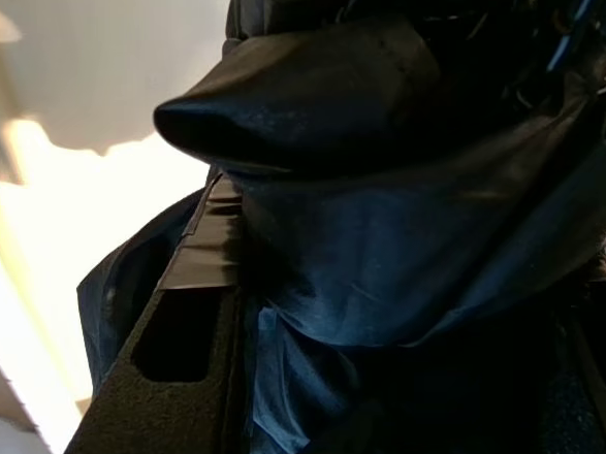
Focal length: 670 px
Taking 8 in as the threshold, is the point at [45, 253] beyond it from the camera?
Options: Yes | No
Yes
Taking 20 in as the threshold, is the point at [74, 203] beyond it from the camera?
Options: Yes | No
No
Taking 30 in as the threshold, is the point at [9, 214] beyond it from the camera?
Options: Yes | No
No
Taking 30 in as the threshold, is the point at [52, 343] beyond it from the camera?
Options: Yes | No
No
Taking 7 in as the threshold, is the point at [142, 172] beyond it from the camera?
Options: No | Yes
Yes
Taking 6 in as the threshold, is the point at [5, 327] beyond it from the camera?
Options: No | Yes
Yes
